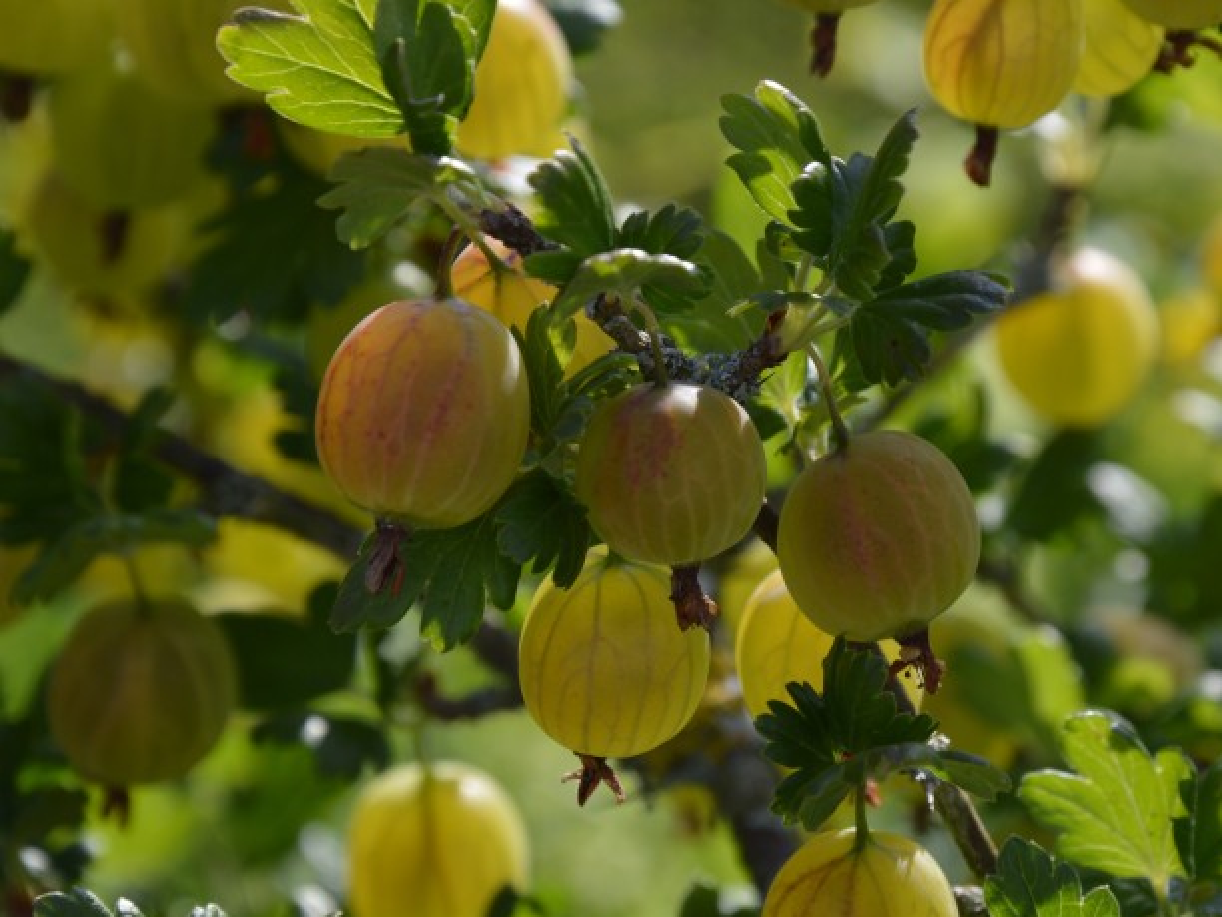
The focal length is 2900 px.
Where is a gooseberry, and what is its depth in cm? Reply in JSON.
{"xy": [1003, 44], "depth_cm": 29.4}
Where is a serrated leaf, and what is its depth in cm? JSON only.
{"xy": [1113, 800], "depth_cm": 28.9}
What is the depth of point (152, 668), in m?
0.34
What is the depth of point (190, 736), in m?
0.35
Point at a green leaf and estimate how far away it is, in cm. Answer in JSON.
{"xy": [106, 542], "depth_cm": 32.6}
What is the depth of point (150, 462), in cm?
36.7
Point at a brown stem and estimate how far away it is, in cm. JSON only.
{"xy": [967, 828], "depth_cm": 28.2}
